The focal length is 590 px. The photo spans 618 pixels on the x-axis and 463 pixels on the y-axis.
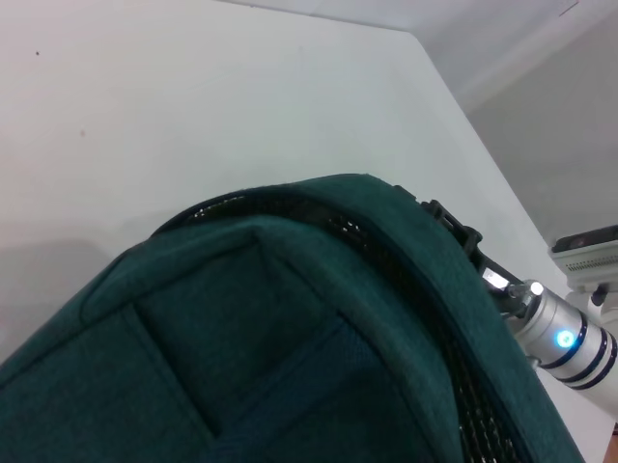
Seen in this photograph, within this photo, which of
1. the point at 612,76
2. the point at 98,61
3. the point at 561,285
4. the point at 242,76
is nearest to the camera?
the point at 98,61

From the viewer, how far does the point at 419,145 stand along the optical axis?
0.707 meters

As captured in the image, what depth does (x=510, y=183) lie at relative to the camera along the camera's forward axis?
1554 millimetres

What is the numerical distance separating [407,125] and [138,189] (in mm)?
418

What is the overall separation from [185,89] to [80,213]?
0.159 m

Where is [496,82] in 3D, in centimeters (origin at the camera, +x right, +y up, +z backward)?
(45.1, 35.4, -138.0)

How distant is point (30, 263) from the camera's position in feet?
1.006

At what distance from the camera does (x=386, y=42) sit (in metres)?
0.777

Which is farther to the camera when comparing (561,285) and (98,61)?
(561,285)

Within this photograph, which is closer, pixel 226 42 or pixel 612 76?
pixel 226 42

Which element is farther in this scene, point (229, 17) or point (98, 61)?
point (229, 17)

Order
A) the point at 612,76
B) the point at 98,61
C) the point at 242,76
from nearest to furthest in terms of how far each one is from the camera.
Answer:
the point at 98,61, the point at 242,76, the point at 612,76

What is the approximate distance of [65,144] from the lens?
35.7cm

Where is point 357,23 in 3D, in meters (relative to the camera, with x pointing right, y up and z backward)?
(0.068, 0.262, -0.734)

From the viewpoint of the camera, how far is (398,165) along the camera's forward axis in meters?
0.645

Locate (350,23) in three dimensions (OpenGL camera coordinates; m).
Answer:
(0.057, 0.257, -0.721)

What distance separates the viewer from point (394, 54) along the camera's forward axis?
2.553 ft

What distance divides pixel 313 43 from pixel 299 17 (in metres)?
0.032

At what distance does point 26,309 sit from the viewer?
0.966 ft

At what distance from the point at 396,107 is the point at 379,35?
0.122m

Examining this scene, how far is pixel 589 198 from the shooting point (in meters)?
1.474

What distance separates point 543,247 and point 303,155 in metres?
0.454

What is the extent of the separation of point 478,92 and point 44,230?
123.5 centimetres
